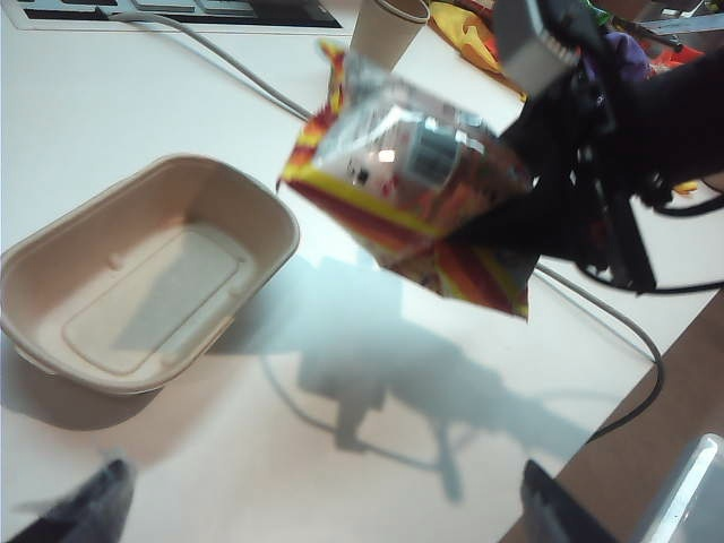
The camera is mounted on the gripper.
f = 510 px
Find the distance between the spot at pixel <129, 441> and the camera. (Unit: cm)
28.7
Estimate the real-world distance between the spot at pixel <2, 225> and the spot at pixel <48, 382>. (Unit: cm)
11.5
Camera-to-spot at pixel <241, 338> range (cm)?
35.4
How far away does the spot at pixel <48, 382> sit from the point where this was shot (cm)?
28.8
